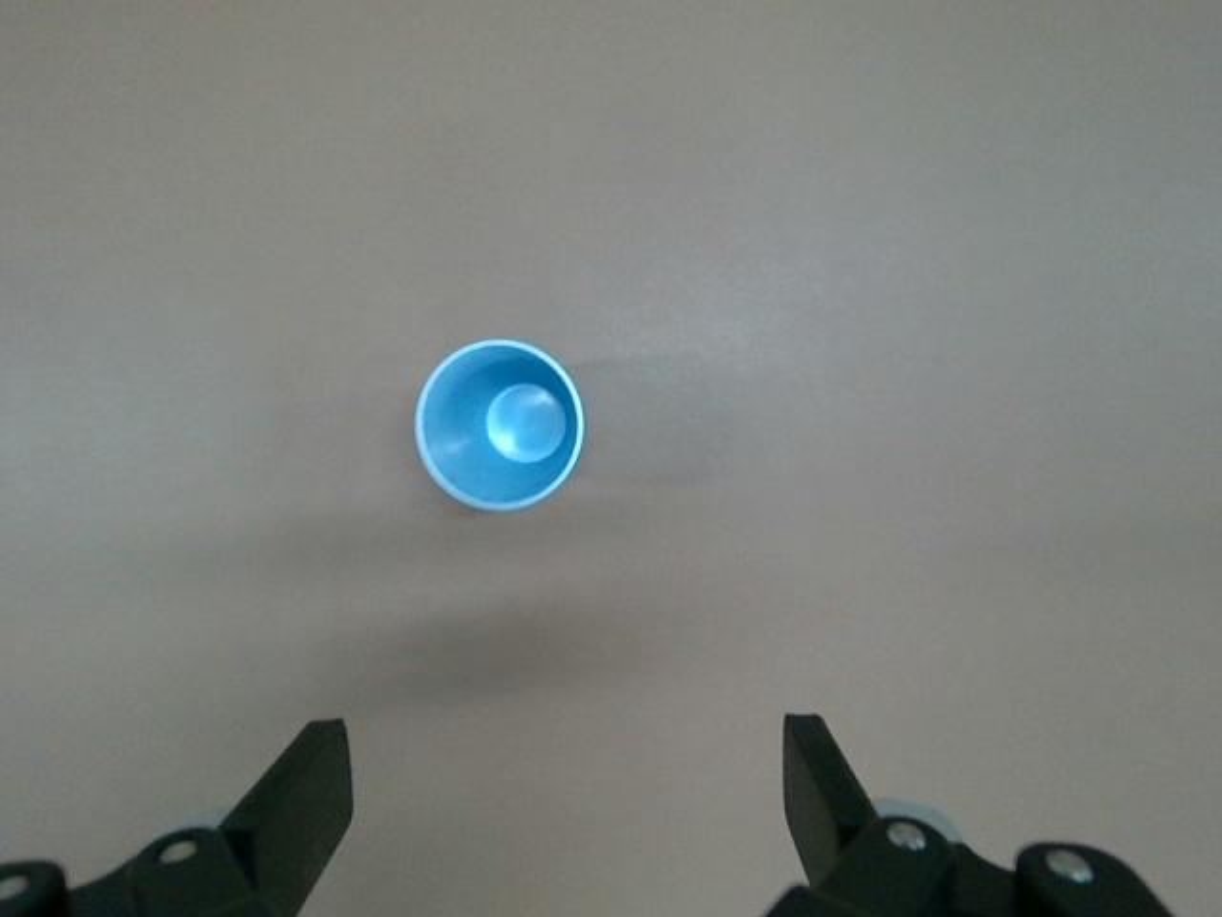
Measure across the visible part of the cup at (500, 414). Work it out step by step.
Actual size ≈ 8.4 cm
Edges: (500, 341), (500, 511)
Size in pixels = 511 − 341 = 170 px
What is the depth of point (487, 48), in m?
0.429
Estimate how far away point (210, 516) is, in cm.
44.7
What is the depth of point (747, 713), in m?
0.451
